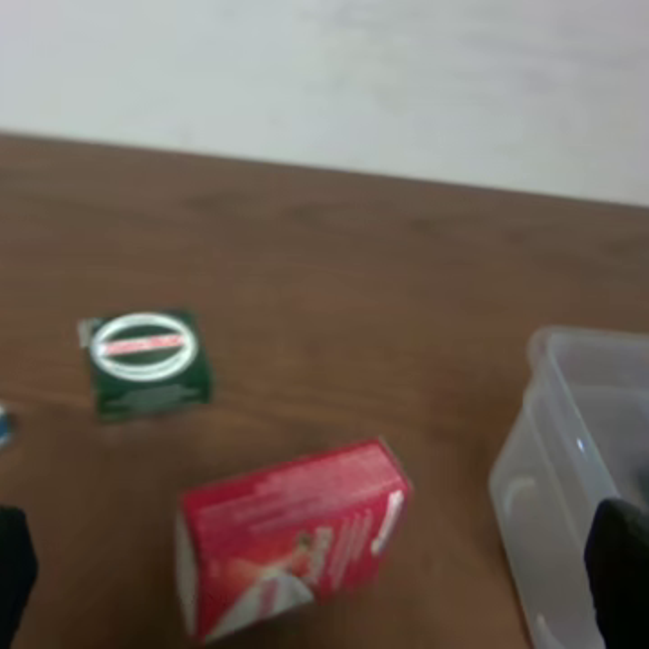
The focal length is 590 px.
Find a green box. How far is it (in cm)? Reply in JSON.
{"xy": [141, 345], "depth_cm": 33.1}
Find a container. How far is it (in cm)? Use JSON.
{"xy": [639, 399], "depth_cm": 30.2}
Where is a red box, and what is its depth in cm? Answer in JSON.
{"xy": [282, 529], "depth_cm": 20.7}
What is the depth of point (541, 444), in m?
0.240
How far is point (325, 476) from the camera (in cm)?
22.5
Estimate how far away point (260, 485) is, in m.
0.218
